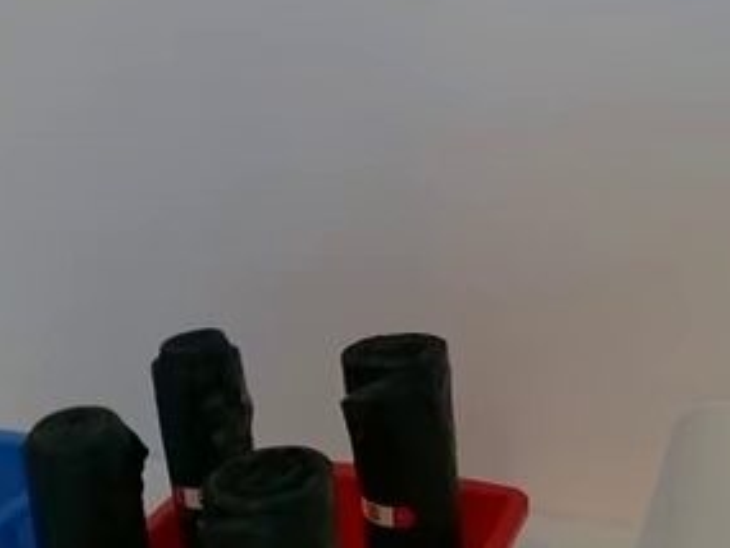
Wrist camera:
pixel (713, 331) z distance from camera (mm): 531
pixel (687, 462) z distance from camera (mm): 473
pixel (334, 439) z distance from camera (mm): 653
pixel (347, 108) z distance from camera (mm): 583
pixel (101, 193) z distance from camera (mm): 667
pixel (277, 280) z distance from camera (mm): 633
